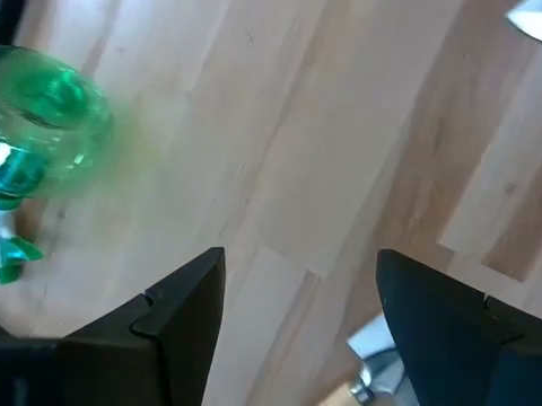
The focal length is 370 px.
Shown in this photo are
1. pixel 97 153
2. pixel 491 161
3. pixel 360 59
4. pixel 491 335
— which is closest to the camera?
pixel 491 335

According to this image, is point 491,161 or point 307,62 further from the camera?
point 307,62

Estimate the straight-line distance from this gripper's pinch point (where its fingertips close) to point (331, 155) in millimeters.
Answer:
120

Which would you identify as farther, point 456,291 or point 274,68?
point 274,68

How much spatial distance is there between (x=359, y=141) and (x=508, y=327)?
16.0 cm

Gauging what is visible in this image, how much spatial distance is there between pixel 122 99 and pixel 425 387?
0.263 metres

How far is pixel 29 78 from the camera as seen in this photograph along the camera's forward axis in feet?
0.705

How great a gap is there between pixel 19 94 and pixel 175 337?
8.19 inches

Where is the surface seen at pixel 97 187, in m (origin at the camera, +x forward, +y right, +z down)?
(0.274, -0.131, -0.012)

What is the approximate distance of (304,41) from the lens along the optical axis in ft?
0.730

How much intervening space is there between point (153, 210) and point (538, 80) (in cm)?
23.9

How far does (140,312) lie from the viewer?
0.067 m

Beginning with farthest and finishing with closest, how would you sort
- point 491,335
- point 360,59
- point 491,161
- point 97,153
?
point 97,153, point 360,59, point 491,161, point 491,335

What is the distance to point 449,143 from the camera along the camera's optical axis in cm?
19.5

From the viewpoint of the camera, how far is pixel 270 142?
0.229 meters

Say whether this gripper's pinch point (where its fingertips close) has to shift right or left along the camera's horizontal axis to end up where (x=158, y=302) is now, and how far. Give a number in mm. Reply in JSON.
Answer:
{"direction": "left", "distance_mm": 31}

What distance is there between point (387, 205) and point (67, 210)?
239 millimetres

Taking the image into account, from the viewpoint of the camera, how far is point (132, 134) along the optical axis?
26.4 cm

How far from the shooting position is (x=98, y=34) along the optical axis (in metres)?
0.275

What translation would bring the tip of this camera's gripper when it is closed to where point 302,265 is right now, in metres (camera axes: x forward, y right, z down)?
(0.112, 0.010, 0.018)

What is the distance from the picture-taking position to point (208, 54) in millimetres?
244

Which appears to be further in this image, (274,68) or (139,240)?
(139,240)

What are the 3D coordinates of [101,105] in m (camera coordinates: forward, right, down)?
(0.244, -0.114, -0.066)

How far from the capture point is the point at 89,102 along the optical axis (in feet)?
0.774

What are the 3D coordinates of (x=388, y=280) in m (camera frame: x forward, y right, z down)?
(0.097, 0.031, 0.021)

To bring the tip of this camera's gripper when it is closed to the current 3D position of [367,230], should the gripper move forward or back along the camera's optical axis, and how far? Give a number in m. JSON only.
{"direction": "forward", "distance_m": 0.099}

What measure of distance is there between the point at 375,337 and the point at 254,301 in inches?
2.96
